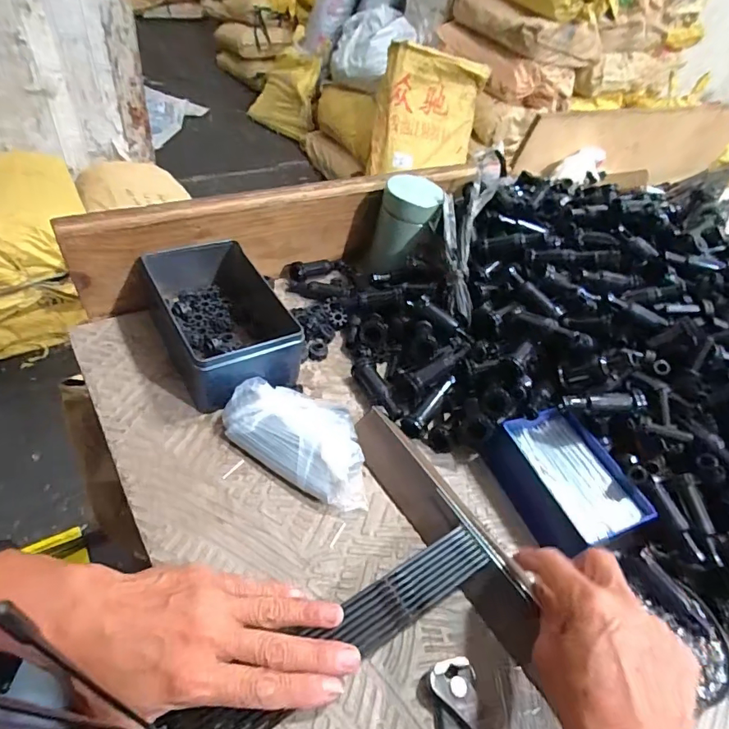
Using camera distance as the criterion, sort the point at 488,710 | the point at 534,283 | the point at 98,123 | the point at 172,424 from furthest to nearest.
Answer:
the point at 98,123 > the point at 534,283 > the point at 172,424 > the point at 488,710

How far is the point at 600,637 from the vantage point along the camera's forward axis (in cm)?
23.8

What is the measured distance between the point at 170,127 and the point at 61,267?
150.3cm

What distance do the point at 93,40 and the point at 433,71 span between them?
1.096m

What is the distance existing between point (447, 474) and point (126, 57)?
172.6 centimetres

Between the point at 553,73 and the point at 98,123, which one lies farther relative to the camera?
the point at 553,73

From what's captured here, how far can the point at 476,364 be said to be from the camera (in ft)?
1.449

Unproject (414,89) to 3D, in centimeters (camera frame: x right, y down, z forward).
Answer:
(18.7, -101.7, 177.6)

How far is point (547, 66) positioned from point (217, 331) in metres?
1.900

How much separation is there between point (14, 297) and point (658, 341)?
56.51 inches

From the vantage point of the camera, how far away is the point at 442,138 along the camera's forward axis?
1900mm

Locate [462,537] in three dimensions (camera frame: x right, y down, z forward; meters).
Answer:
(0.069, 0.121, 0.336)

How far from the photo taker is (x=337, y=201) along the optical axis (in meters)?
0.517

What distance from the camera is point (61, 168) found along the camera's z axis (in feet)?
5.006

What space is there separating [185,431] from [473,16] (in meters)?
2.126

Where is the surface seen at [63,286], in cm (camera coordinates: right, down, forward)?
(-80.5, -20.8, 128.2)

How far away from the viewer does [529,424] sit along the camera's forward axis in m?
0.420

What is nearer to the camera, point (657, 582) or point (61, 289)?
point (657, 582)

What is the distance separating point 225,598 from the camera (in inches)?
11.41

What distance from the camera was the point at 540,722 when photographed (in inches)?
11.63

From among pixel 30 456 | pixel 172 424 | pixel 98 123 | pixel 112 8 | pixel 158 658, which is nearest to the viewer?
pixel 158 658

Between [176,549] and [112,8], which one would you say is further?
[112,8]

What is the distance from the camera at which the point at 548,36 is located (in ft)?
5.715
